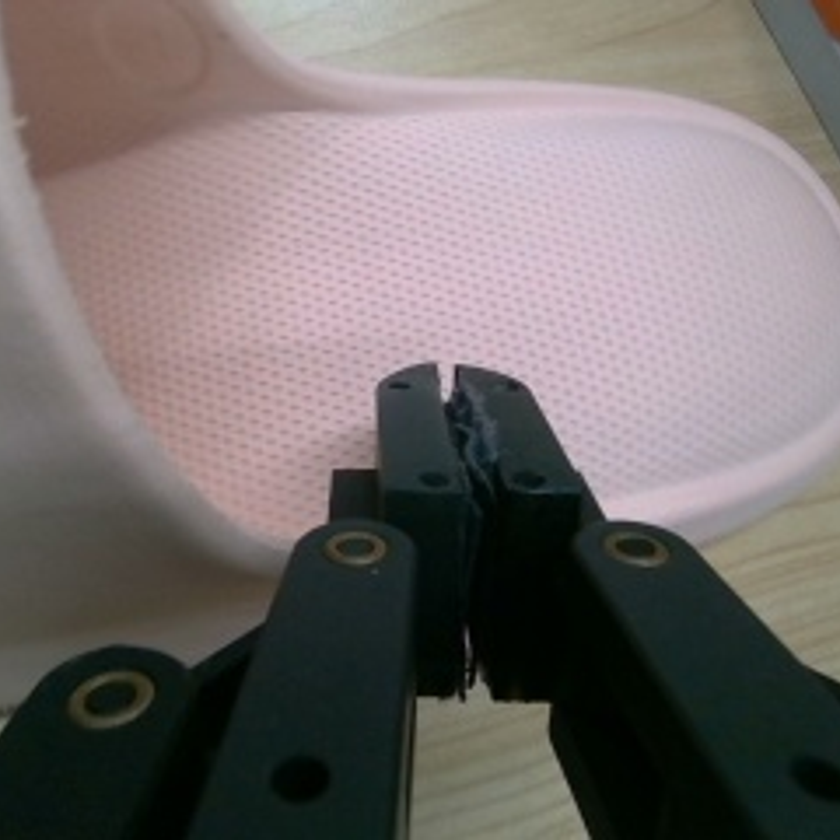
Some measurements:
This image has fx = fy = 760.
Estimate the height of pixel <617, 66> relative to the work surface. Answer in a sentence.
Its height is 0.0 cm.

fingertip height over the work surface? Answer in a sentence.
The tips are 3.1 cm up.

